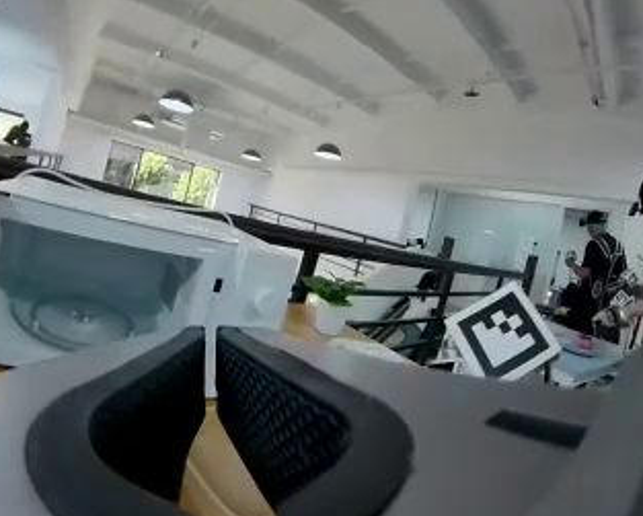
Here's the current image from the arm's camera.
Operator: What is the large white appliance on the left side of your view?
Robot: A microwave.
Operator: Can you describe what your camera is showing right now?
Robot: I see a bright room with a high white ceiling and hanging lamps, with a white microwave on the left, a small potted plant and a black-and-white marker board near a dark railing, a person standing on the right, and gripper jaws in the foreground.
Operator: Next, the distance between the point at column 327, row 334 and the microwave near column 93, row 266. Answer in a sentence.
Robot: Between the point at column 327, row 334 and the microwave near column 93, row 266, the distance is 72.7 cm.
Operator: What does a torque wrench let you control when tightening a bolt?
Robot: The tightening torque applied.
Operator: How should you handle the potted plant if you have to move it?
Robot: Grip it gently by the pot, keep it upright, and avoid crushing the leaves.
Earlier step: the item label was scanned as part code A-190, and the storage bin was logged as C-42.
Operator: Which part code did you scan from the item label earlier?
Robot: The part code I scanned was A-190.
